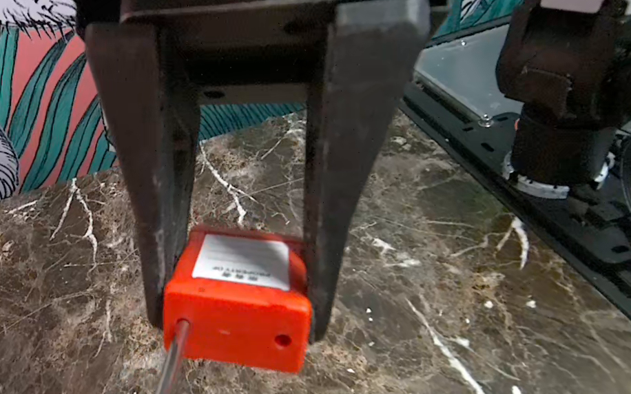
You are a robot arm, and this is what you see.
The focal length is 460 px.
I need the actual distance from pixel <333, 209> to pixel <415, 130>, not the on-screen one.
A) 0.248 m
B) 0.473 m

B

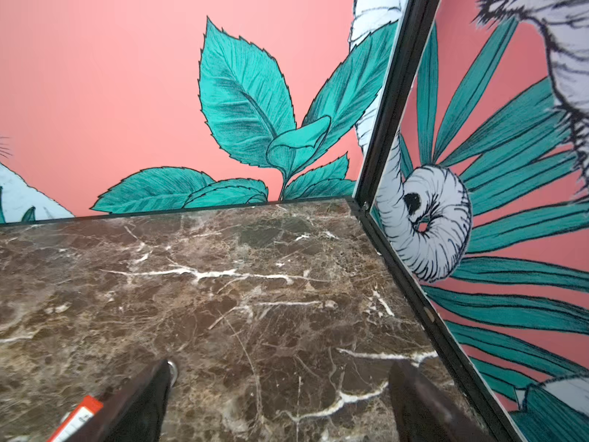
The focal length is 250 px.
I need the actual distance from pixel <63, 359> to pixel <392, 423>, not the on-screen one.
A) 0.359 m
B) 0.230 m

A

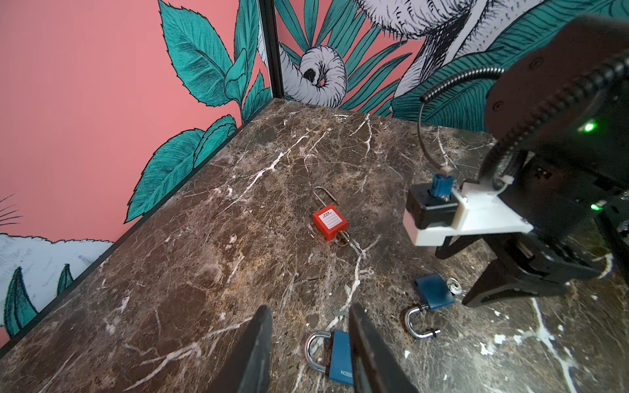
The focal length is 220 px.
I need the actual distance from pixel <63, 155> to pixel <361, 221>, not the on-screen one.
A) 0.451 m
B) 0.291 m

A

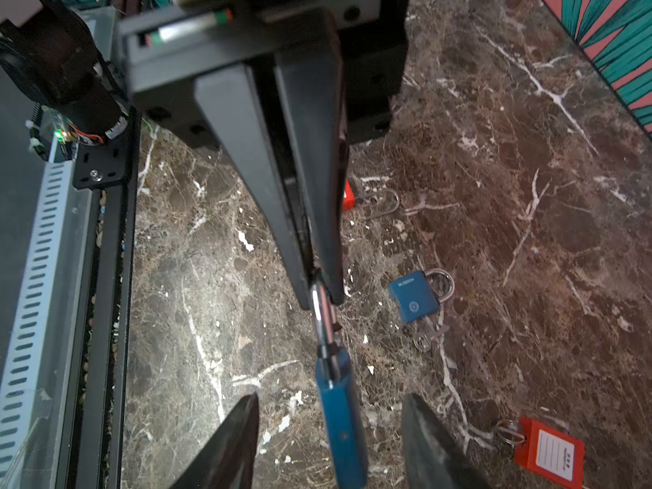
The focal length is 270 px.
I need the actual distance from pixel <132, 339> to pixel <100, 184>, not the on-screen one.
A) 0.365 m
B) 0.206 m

B

